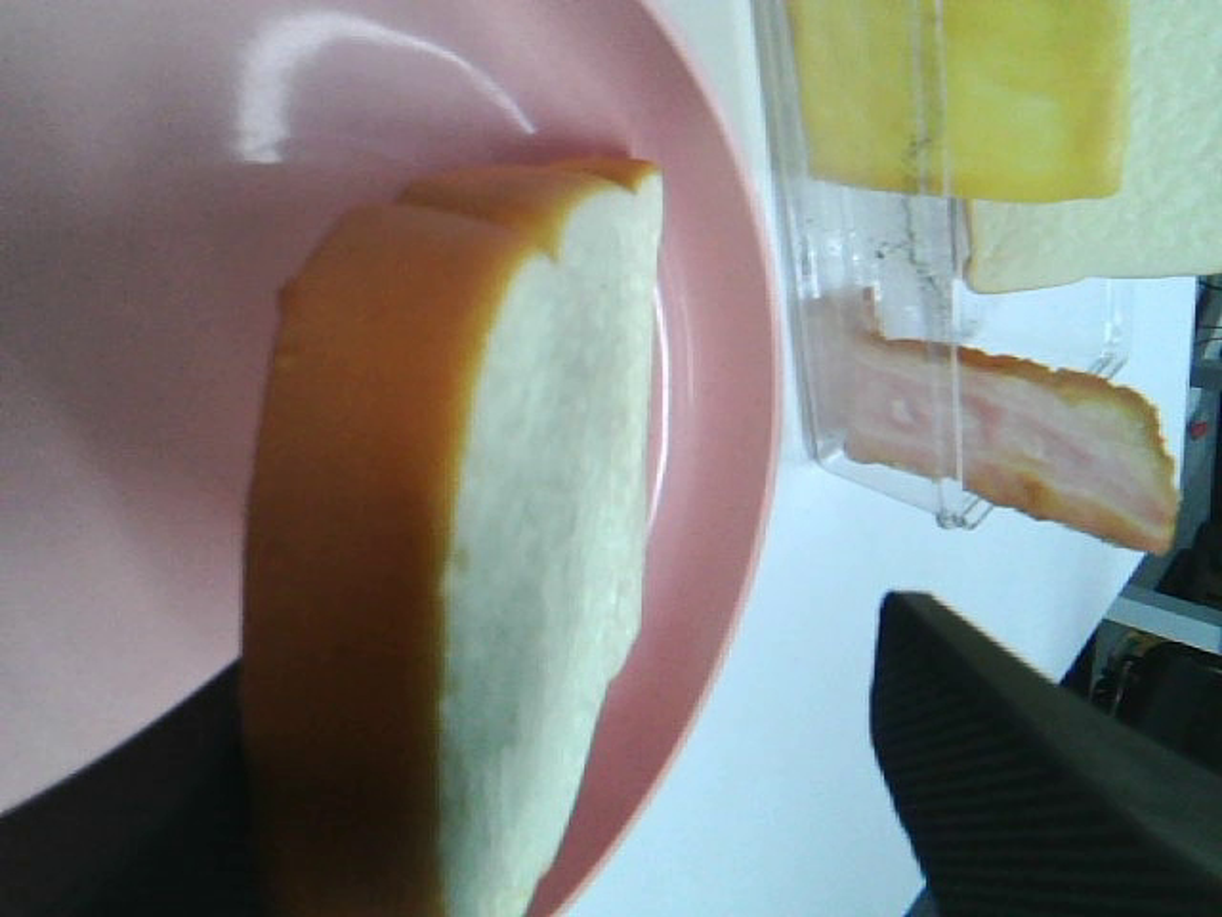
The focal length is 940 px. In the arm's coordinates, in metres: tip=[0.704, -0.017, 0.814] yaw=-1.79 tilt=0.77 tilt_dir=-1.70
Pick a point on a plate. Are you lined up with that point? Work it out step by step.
Plate: pixel (184, 148)
Spot straight below the gripper: (306, 494)
Error right in the picture ≈ -0.015 m
Error up in the picture ≈ 0.061 m
Picture right, in the arm's axes = (cos(yaw), sin(yaw)) = (cos(-1.79), sin(-1.79)) = (-0.217, -0.976)
Picture up, in the arm's axes = (-sin(yaw), cos(yaw)) = (0.976, -0.217)
Move = error right * picture right + error up * picture up = -0.015 * (-0.217, -0.976) + 0.061 * (0.976, -0.217) = (0.063, 0.001) m
Target = tip + move = (0.704, -0.017) + (0.063, 0.001) = (0.767, -0.016) m
Distance to move = sqrt(0.063^2 + 0.001^2) = 0.063 m
Lined up (within 0.02 m)? 0.063 >= 0.02, so no
